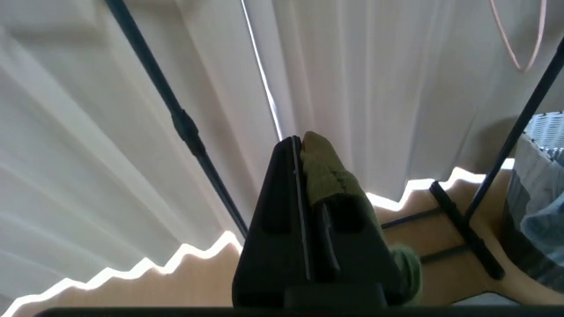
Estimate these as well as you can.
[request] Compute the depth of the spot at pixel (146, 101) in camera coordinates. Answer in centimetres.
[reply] 64.1
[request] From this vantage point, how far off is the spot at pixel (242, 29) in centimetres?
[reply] 53.5
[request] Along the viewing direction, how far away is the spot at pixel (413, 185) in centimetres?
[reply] 118.9
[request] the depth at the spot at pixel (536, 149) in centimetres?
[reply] 73.5
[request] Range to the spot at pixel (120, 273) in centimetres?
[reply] 124.9
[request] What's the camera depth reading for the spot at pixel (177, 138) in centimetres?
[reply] 74.4
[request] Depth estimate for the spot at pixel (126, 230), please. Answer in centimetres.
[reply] 100.2
